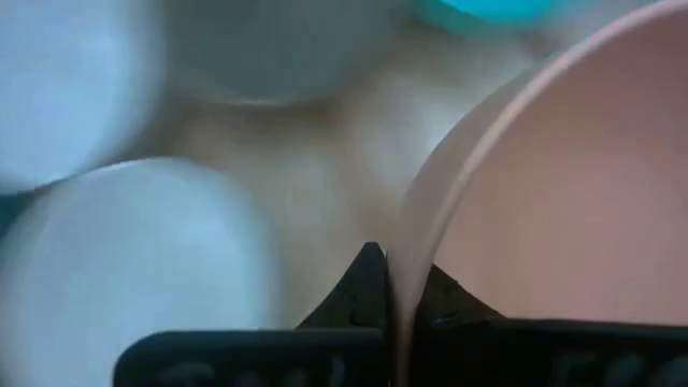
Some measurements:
Which is farther out, the spot at [275, 275] or the spot at [76, 191]? The spot at [275, 275].
Tell me the distance between the camera and the spot at [552, 40]. A rough figure will do. About 27 centimetres.
What's the as-the-crow-flies distance from the spot at [552, 40] to the spot at [175, 320]? A rough figure will do. About 34 centimetres.
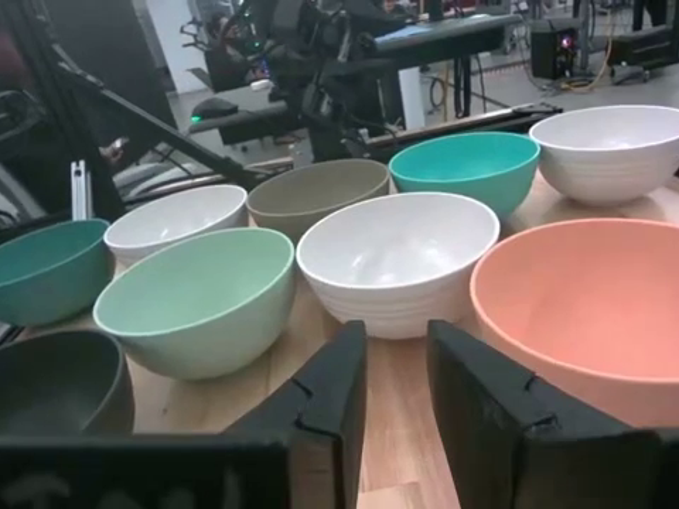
Which is farther out, the spot at [372, 355] or the spot at [631, 250]? The spot at [372, 355].
Tell me the distance between the camera and the orange bowl at pixel [634, 332]. A rough figure will do. About 30 centimetres.
What's the as-the-crow-flies distance from the orange bowl at pixel [634, 332] to the spot at [637, 217]? A rough figure will do. About 19 centimetres.
